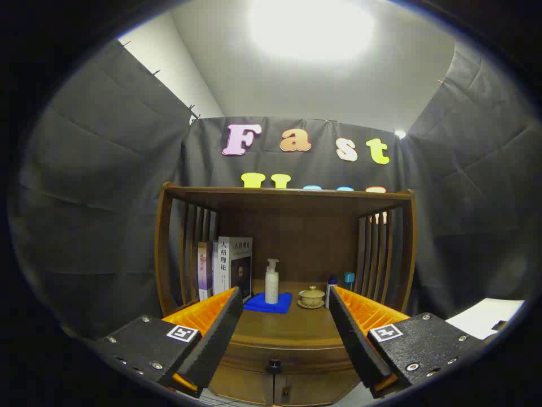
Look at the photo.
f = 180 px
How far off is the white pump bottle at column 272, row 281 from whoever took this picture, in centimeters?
52.9 cm

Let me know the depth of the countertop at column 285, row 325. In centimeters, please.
38.7 cm

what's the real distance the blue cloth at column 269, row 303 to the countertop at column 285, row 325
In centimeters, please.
12.9 cm

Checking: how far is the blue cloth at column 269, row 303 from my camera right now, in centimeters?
50.9 cm

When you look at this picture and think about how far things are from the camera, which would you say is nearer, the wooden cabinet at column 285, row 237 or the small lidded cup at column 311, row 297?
The small lidded cup

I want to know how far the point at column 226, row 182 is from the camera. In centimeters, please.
121.7 cm

